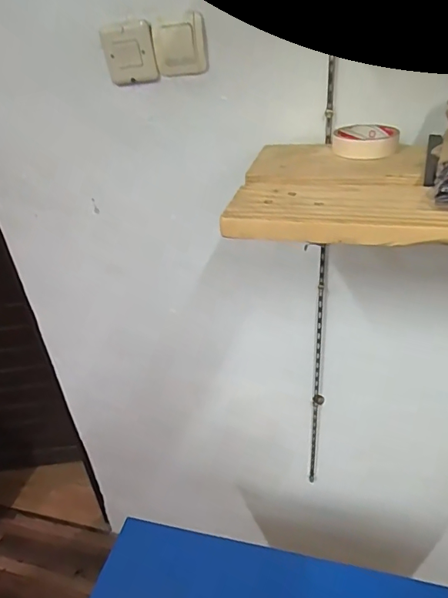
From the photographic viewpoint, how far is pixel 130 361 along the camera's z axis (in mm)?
1167

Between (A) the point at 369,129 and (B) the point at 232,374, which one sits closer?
(A) the point at 369,129

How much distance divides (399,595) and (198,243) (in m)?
0.675

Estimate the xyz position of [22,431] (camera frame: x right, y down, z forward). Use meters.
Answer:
(-0.835, 0.548, 1.861)

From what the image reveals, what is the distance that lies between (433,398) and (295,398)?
0.309m

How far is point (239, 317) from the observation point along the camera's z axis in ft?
3.337

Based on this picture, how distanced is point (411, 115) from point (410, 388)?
0.612 meters

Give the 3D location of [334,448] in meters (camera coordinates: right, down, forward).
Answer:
(0.276, 0.374, 1.119)

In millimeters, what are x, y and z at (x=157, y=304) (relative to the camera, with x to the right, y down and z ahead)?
(-155, 12, 1047)

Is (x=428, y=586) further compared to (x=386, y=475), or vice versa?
(x=386, y=475)

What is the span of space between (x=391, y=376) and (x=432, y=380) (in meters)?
0.085

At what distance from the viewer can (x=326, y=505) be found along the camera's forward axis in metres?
1.193

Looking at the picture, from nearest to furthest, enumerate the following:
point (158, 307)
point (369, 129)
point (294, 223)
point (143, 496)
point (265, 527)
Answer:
1. point (294, 223)
2. point (369, 129)
3. point (158, 307)
4. point (265, 527)
5. point (143, 496)

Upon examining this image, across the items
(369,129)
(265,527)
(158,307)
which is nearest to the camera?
(369,129)

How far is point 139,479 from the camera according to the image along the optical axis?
4.791 ft

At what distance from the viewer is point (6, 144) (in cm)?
97.7

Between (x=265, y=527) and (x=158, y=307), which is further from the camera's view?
(x=265, y=527)

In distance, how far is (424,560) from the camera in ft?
3.869

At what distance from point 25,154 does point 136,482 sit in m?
1.044

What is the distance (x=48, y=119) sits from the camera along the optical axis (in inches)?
40.50

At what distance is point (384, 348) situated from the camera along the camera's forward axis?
983mm

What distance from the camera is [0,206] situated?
94.2cm

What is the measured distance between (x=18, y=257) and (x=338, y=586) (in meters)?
0.902
